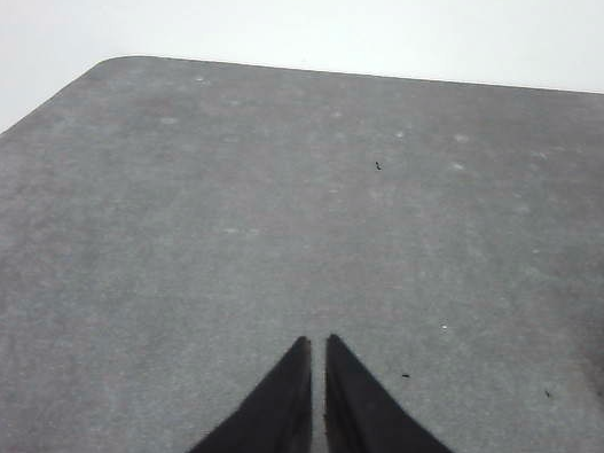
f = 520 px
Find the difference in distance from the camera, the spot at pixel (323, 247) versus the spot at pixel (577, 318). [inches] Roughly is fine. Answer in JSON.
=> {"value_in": 2}
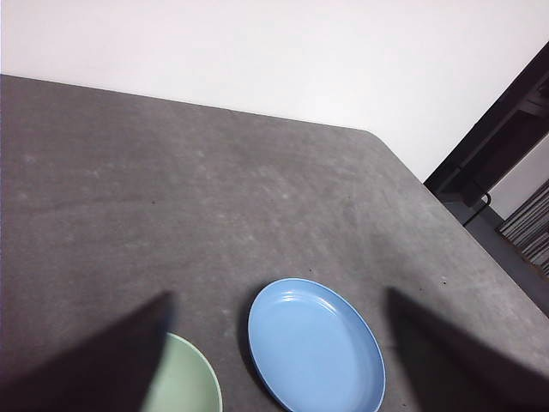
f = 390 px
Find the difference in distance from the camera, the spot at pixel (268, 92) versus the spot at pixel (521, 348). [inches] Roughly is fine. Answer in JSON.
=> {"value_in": 6}
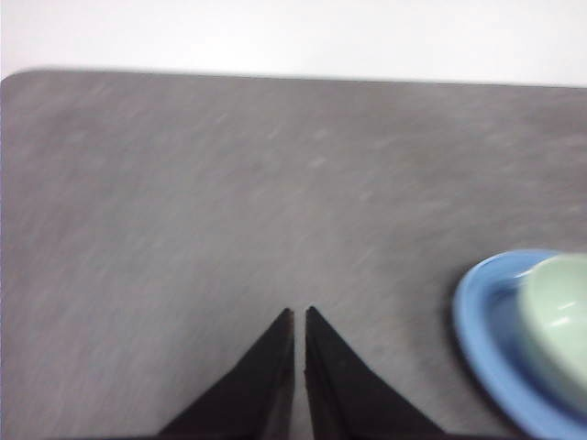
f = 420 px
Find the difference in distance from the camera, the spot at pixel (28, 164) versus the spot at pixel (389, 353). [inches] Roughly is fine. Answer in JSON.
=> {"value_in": 5}
